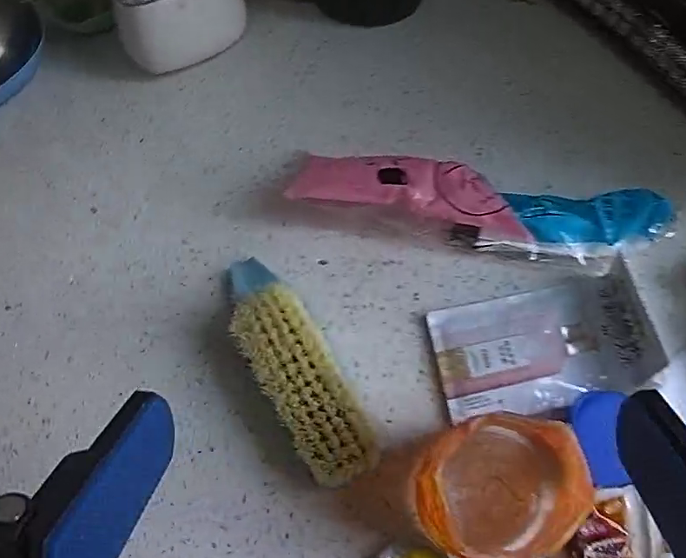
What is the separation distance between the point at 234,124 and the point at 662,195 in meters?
0.22

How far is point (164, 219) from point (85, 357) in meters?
0.08

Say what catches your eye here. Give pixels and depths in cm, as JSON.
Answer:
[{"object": "orange cup", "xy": [501, 487], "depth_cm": 15.4}, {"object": "desk", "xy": [89, 257], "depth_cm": 24.1}]

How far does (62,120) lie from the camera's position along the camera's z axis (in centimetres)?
27.9

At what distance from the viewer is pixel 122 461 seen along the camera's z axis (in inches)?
3.48

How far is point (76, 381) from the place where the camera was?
0.709 ft

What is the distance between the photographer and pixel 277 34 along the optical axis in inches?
11.68

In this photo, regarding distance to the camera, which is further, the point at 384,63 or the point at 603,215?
the point at 384,63

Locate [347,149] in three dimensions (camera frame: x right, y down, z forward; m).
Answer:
(0.002, -0.064, 0.258)

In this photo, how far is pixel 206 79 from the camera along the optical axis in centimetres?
28.4

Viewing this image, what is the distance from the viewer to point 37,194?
0.26 metres

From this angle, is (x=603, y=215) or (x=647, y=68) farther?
(x=647, y=68)

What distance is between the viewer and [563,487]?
0.483 ft

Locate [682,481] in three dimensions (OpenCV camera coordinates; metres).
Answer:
(0.058, 0.037, 0.074)

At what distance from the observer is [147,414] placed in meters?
0.10

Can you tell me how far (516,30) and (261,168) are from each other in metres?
0.18

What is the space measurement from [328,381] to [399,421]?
0.118 feet

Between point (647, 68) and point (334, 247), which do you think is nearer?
point (334, 247)
